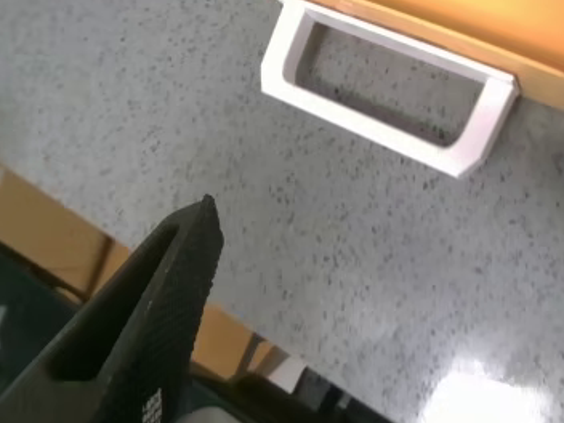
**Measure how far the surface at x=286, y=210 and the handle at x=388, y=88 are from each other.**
Around 10.3 cm, point to point.

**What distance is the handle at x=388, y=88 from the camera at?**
32.2 cm.

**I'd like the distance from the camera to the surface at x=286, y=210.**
About 35.3 cm.

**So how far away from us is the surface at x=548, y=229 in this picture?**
That's 27.0 cm.

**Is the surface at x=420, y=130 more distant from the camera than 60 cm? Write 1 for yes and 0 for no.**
0

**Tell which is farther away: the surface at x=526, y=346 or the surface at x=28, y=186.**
The surface at x=28, y=186, I'd say.

